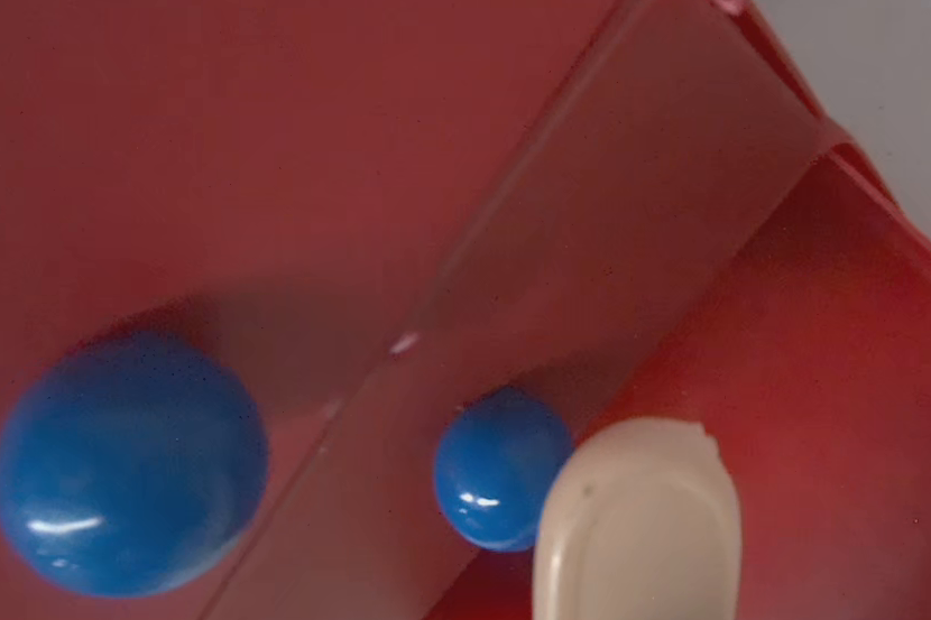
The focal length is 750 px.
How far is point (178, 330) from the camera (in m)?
0.106
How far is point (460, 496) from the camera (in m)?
0.148
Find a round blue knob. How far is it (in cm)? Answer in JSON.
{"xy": [126, 479], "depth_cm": 9.3}
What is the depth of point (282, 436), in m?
0.133
